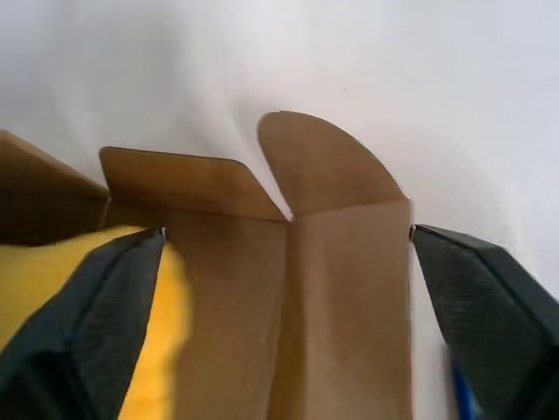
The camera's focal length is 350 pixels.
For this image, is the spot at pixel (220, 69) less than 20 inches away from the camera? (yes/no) Yes
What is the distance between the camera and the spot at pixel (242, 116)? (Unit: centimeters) I'd estimate 18.2 centimeters.
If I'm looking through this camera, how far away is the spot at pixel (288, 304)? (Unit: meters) It's 0.155 meters away.
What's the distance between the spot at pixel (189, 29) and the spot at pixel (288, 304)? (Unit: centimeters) ~16.8 centimeters
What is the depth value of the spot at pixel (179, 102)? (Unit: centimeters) I'd say 19.0 centimeters.
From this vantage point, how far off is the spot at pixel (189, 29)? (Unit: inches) Roughly 8.0 inches.
